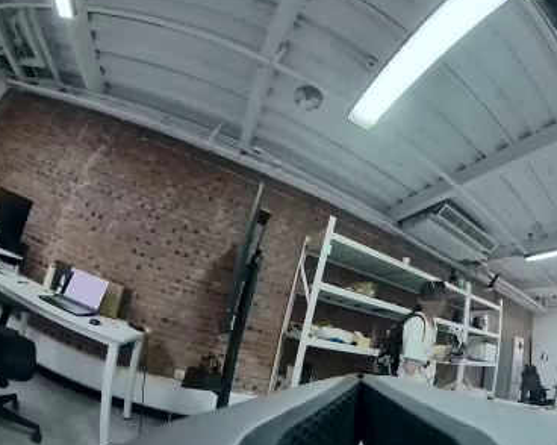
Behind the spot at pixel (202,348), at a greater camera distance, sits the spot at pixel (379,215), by 71 cm.
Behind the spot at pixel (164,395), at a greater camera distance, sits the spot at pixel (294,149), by 97 cm.
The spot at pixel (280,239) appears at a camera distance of 237 cm.
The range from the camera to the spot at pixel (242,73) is 198 cm.
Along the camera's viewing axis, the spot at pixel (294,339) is 203 cm out.
